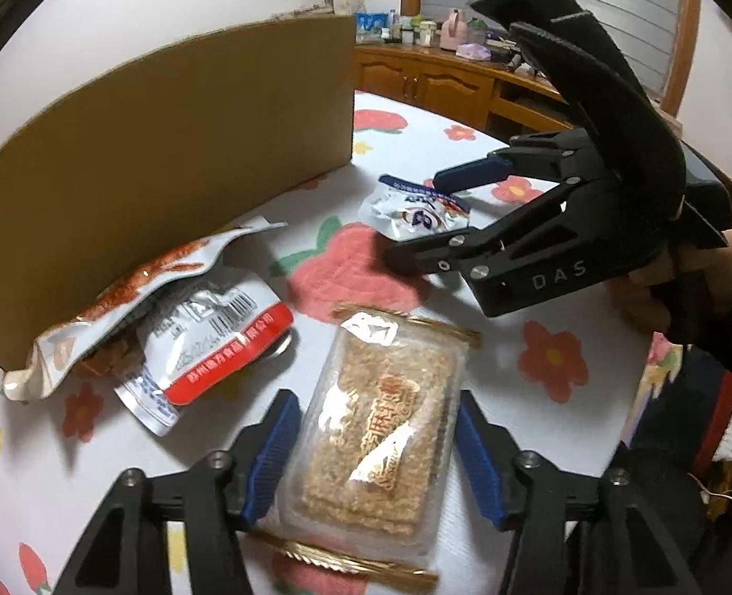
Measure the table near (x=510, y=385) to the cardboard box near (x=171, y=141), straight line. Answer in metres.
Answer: 0.209 metres.
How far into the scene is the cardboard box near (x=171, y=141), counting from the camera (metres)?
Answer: 0.131 metres.
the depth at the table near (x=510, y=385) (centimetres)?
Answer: 13.1 centimetres.
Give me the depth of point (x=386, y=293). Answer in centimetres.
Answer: 16.3 centimetres.
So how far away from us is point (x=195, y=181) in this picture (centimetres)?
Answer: 16.0 centimetres.
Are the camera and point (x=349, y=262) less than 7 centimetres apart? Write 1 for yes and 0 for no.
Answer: 0
